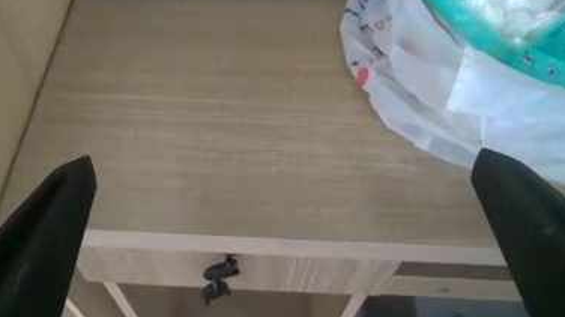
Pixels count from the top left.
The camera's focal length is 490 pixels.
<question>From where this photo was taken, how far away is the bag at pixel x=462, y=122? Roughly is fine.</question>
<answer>34 cm</answer>
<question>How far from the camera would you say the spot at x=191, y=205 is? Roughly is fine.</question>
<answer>36 cm</answer>
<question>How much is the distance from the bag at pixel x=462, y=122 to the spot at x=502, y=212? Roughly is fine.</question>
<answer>24 cm</answer>
